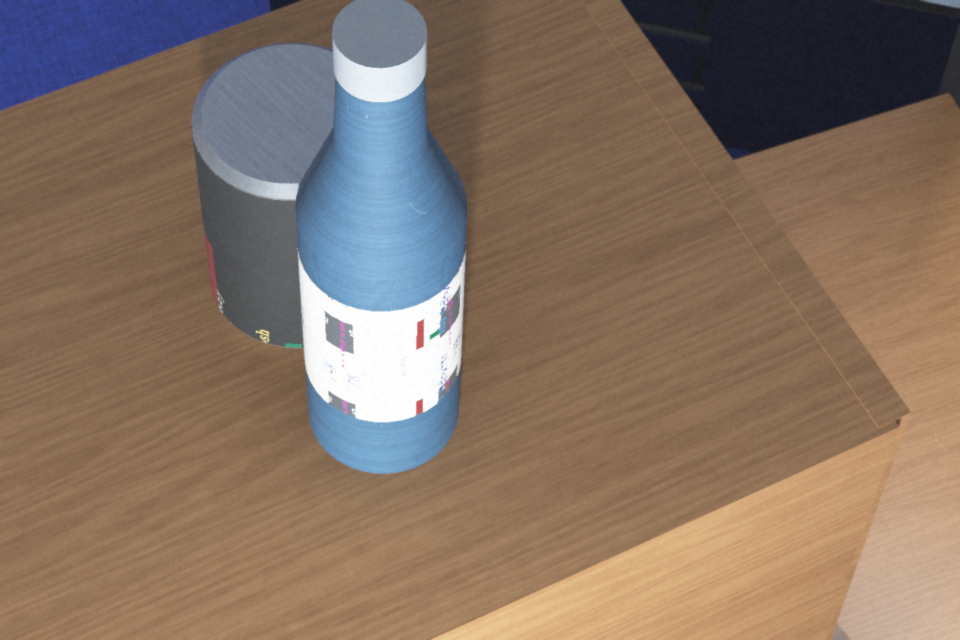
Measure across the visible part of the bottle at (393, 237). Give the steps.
Real size ≈ 5.8 cm
Edges: (297, 237), (465, 237)
Size in pixels = 465 − 297 = 168 px
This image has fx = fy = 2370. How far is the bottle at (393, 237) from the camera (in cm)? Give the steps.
Depth = focal length × real size / size in pixels = 2370 × 5.8 / 168 = 81.8 cm
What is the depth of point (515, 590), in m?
0.899
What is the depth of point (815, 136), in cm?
173.4
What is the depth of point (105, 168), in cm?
100.3
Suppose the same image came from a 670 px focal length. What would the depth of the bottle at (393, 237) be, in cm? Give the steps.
Depth = focal length × real size / size in pixels = 670 × 5.8 / 168 = 23.1 cm
